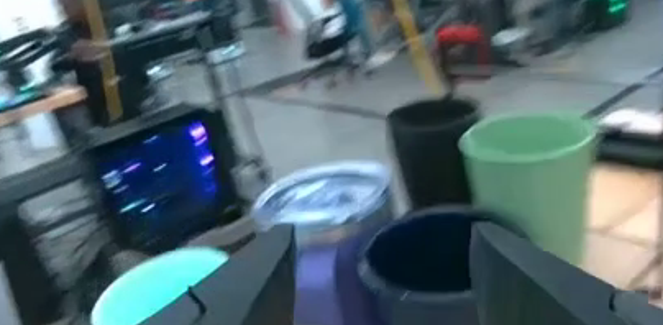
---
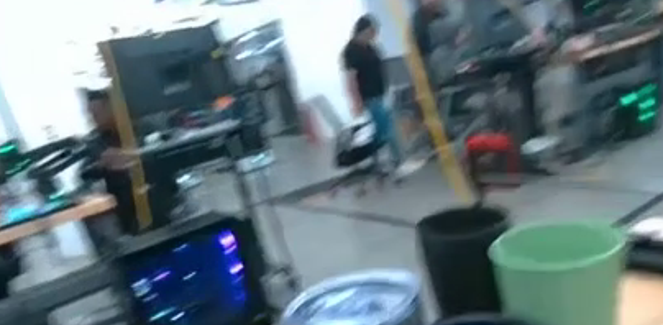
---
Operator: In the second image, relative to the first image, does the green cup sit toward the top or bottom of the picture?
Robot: bottom
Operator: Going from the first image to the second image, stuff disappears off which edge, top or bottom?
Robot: bottom
